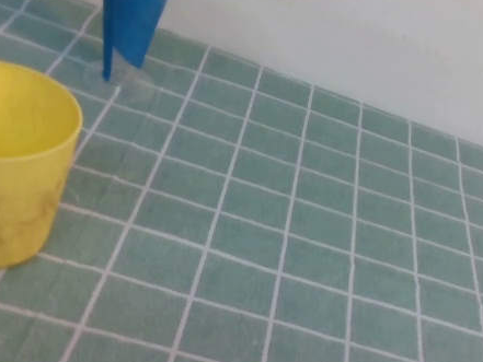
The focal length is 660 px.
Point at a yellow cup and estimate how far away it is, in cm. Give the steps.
Pixel: (29, 112)
Endpoints: (30, 69), (30, 257)
Size in the image = 257 - 69 = 188 px
Real size ≈ 9.6 cm
Distance = focal length * real size / size in the image = 660 * 9.6 / 188 = 33.7 cm
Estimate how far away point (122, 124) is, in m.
0.458
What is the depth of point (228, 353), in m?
0.354
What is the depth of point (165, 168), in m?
0.441
